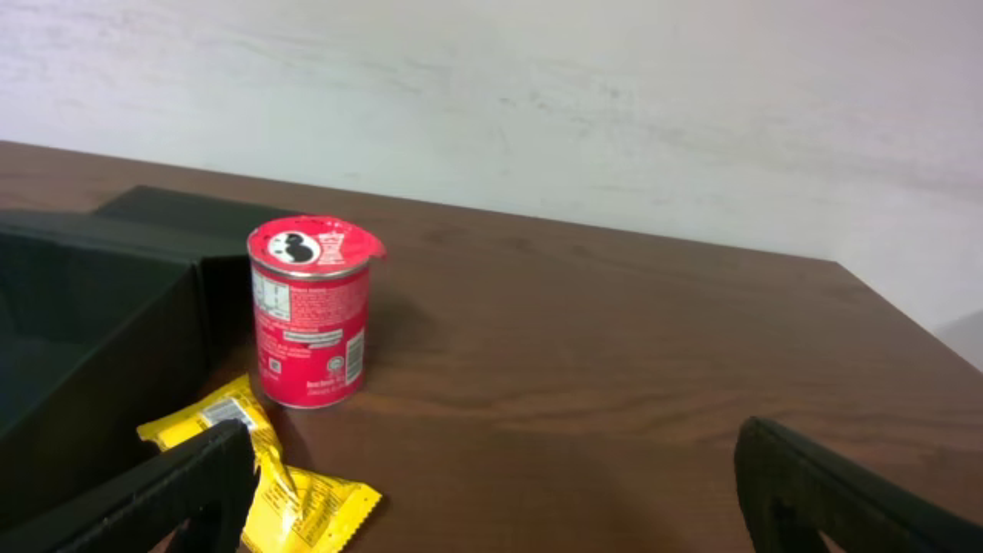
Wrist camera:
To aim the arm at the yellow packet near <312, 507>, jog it 0.084 metres to the left and 0.129 metres down.
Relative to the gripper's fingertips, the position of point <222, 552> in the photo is lower.
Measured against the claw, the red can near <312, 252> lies left.
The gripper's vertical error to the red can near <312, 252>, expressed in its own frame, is 0.036 metres down.
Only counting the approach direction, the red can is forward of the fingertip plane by 0.192 metres.
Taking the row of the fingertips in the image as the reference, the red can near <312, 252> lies above it.
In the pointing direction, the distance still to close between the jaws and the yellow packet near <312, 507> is 0.097 metres.
